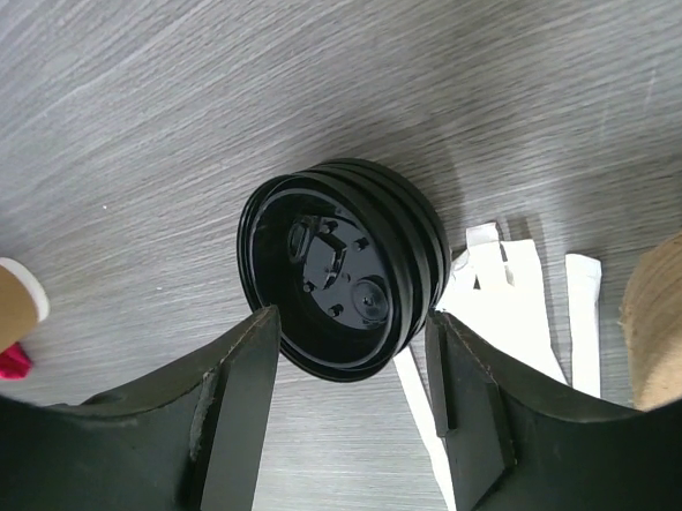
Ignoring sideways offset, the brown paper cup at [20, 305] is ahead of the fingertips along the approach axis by 119 millimetres.
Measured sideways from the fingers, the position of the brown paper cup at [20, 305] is 268 millimetres left.
